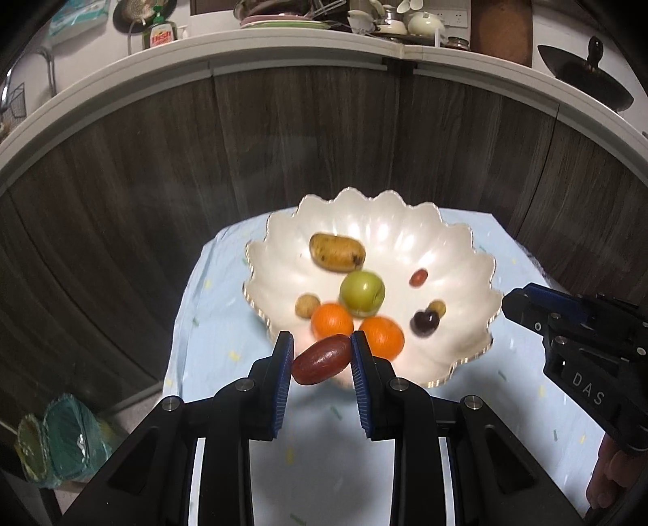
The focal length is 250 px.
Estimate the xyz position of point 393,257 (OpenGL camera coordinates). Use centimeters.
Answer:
(10.0, 2.5, -33.7)

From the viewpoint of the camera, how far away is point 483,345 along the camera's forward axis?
0.573ft

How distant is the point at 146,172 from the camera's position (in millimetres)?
295

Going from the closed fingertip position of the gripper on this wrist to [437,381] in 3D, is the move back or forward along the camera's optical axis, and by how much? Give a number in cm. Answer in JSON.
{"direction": "forward", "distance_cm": 2.4}

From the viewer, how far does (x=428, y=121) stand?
1.514 ft

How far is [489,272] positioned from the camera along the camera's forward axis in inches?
9.45

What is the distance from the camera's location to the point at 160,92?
0.756 ft

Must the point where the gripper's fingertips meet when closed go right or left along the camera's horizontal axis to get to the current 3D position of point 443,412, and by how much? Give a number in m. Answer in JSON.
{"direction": "right", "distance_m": 0.039}

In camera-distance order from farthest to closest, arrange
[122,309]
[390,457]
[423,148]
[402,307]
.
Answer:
[423,148], [122,309], [402,307], [390,457]

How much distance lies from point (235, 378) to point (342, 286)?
0.474ft

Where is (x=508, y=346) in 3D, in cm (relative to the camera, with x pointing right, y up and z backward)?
(23.0, -8.7, -23.4)

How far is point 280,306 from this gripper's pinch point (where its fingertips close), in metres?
0.136

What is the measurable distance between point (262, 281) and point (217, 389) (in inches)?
4.77

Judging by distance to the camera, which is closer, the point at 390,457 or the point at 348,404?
the point at 390,457

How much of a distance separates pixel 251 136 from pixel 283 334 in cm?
38.3

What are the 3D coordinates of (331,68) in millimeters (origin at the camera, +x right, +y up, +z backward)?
(18, 398, -357)

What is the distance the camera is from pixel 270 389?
75 mm

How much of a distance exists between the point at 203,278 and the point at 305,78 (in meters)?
0.386

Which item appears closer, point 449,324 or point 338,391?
point 338,391

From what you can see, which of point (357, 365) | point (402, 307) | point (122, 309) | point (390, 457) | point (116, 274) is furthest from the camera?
point (122, 309)

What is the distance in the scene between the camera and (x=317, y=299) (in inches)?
10.38

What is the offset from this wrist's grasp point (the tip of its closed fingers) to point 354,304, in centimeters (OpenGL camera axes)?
(3.3, 0.5, -11.6)

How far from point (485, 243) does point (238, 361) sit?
1.375ft

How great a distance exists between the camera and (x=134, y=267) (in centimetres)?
36.7

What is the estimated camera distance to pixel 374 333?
0.212 metres

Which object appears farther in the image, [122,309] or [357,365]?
[122,309]

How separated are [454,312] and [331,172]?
1.334ft
